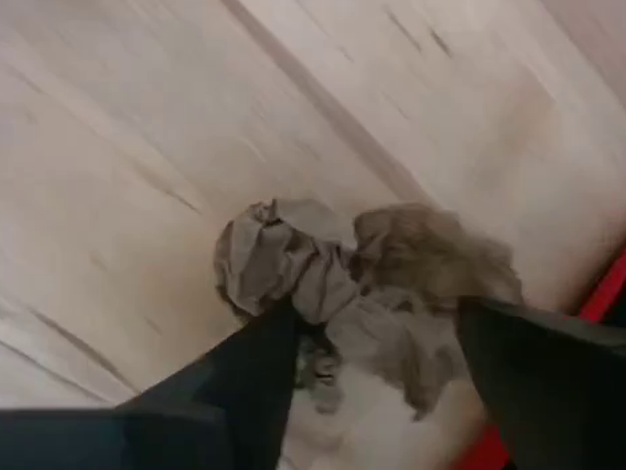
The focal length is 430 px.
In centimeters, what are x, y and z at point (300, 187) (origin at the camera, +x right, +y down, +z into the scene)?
(-0.3, -1.2, 11.1)

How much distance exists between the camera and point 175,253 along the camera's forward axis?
10.9 cm

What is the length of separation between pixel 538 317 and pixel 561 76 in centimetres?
7.7

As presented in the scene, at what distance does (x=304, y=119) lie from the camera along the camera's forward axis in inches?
4.34

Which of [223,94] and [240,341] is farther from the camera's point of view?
[223,94]

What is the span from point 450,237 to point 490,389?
4.0 centimetres

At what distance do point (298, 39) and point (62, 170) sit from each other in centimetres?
6.5

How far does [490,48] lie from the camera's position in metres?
0.114

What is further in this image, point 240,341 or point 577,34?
point 577,34

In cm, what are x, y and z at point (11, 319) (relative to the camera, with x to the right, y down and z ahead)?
(-7.2, 2.0, 10.6)

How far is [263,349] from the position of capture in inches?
3.12

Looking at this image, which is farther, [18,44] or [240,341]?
[18,44]

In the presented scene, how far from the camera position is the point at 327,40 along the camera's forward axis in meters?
0.109

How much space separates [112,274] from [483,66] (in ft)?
0.361

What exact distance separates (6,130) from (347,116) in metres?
0.081

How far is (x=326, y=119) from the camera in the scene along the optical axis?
111mm

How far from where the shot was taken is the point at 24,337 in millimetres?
107

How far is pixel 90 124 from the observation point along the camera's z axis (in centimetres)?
10.5

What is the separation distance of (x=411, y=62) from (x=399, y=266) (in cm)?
5.3

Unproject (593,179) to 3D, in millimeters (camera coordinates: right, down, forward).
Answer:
(80, -16, 119)

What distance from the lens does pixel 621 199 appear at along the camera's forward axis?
0.120 meters
